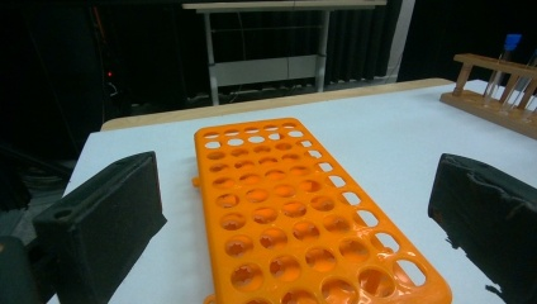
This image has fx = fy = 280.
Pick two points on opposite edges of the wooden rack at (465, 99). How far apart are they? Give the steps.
Real span ≈ 8.9 cm
Opposite edges: (487, 119), (507, 62)
Span in the image = √((507 - 487)² + (119 - 62)²) = 60 px
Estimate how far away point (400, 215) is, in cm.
26.3
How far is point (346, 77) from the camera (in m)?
2.58
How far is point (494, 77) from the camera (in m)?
0.46
